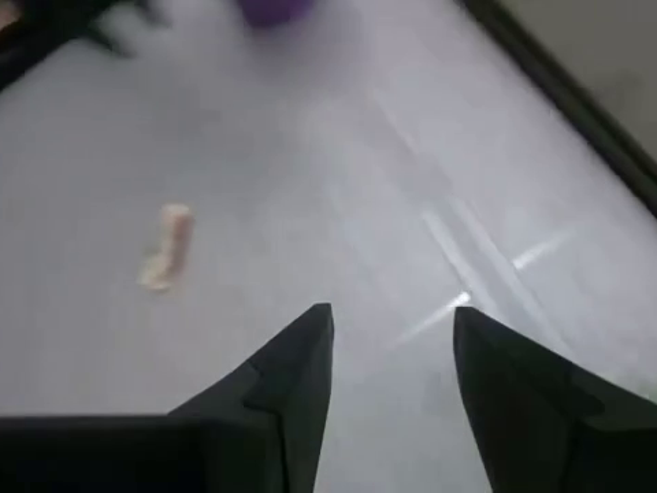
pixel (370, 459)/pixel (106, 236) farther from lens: Pixel (106, 236).
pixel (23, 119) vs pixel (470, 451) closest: Pixel (470, 451).
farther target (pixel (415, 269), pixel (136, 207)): Pixel (136, 207).
